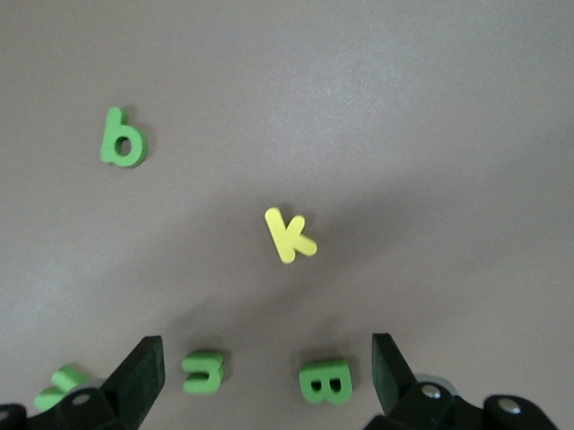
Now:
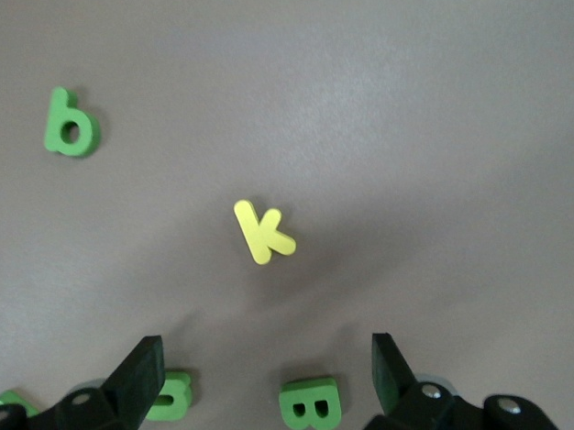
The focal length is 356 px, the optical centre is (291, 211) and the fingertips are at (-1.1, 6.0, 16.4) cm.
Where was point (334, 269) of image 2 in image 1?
[348, 266]
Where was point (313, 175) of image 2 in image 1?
[332, 182]
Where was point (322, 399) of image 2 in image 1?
[336, 377]
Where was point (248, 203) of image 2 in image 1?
[276, 211]
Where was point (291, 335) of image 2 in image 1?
[310, 322]
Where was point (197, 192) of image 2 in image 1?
[232, 200]
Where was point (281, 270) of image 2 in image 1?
[303, 266]
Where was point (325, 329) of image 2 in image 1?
[340, 318]
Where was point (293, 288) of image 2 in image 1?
[313, 282]
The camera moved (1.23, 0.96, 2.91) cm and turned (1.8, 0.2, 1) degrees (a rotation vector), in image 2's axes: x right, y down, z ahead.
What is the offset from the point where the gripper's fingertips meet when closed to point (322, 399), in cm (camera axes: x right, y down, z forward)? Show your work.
Match in image 1: (336, 377)
Lens distortion: small
With the camera's turn undone = (336, 377) rotated by (-1.8, -0.2, -1) degrees = (338, 390)
Shift in x = 338 − 322 = 16 px
Pixels from centre = 338 − 291 = 47 px
Depth = (focal length × move right − pixels from centre × move ahead) ÷ shift = (356 × 1.23 − 47 × 2.91) ÷ 16 = (437.88 − 136.77) ÷ 16 = 301.11 ÷ 16 = 18.8 cm
Right of the camera = (x − centre x) × depth ÷ focal length = (322 − 291) × 18.8 ÷ 356 = 1.6 cm
Down from the camera = (y − centre y) × depth ÷ focal length = (399 − 211) × 18.8 ÷ 356 = 9.9 cm
From the fingertips = (right, down, depth) − fingertips = (1.6, 9.9, 18.8) − (-1.1, 6.0, 16.4) = (2.7, 3.9, 2.4) cm
Would closing now pinch that exact spot? no
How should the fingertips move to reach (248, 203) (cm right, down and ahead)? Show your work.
Match in image 1: (276, 211)
Lens distortion: small
With the camera's turn undone = (276, 211) rotated by (-1.8, -0.2, -1) degrees = (275, 222)
Shift in x = 275 − 248 = 27 px
Pixels from centre = 275 − 291 = -16 px
Depth = (focal length × move right − pixels from centre × move ahead) ÷ shift = (356 × 1.23 − (-16) × 2.91) ÷ 27 = (437.88 − (-46.56)) ÷ 27 = 484.44 ÷ 27 = 17.9 cm
Right of the camera = (x − centre x) × depth ÷ focal length = (248 − 291) × 17.9 ÷ 356 = -2.2 cm
Down from the camera = (y − centre y) × depth ÷ focal length = (203 − 211) × 17.9 ÷ 356 = -0.4 cm
From the fingertips = (right, down, depth) − fingertips = (-2.2, -0.4, 17.9) − (-1.1, 6.0, 16.4) = (-1.1, -6.4, 1.5) cm
Would closing now pinch that exact spot? no
